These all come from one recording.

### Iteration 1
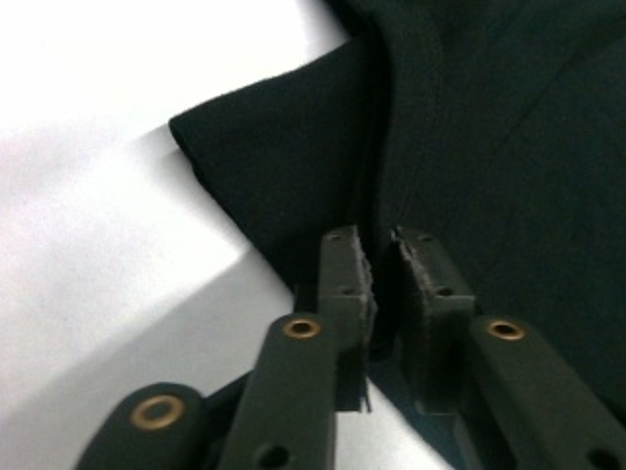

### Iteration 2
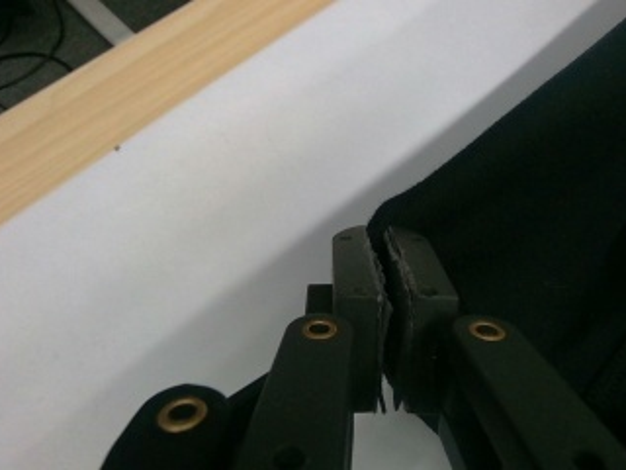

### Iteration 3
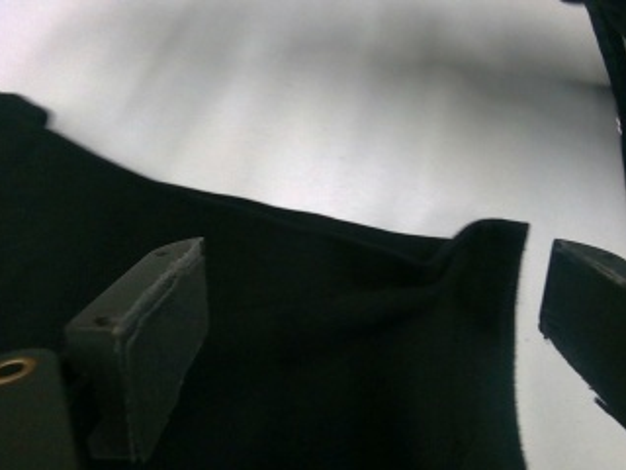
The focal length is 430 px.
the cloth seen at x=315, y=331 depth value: 168 millimeters
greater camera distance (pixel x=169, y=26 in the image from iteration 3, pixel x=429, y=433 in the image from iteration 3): pixel x=169, y=26 in the image from iteration 3
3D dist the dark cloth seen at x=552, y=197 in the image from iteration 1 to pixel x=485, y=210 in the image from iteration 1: 44 millimeters
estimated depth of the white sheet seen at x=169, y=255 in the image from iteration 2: 221 millimeters
